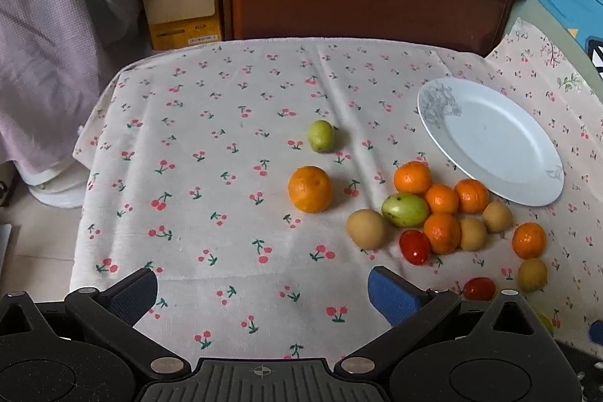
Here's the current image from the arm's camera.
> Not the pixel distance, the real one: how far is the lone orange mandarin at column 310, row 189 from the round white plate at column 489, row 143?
about 23.7 centimeters
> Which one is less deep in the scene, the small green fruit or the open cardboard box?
the small green fruit
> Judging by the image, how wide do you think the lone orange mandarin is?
about 3.4 centimeters
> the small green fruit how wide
about 2.6 centimeters
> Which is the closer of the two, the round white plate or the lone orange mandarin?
the lone orange mandarin
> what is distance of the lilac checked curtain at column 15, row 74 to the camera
about 39.4 centimeters
